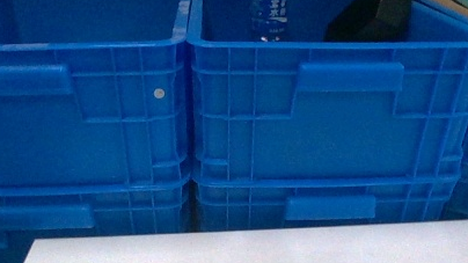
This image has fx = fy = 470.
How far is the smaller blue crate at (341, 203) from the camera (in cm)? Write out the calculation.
Actual size ≈ 29.5 cm
Edges: (197, 207), (446, 201)
Size in pixels = sqrt((446 - 197)^2 + (207 - 201)^2) = 249 px
Depth = focal length * actual size / size in pixels = 470 * 29.5 / 249 = 55.7 cm
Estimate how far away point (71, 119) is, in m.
0.456
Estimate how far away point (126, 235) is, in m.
0.520
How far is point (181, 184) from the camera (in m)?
0.509
